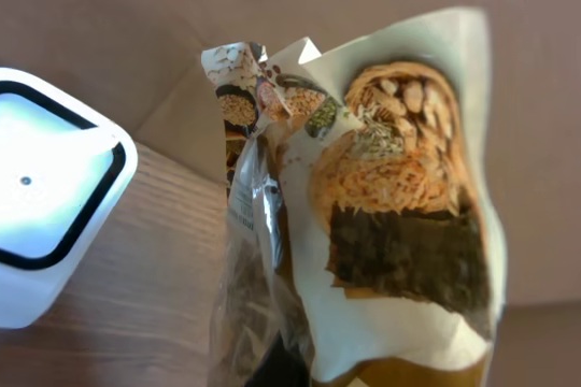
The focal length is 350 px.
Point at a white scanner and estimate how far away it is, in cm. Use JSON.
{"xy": [31, 194], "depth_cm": 18.1}
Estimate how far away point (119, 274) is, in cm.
26.7
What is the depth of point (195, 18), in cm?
21.8
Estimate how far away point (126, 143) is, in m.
0.21
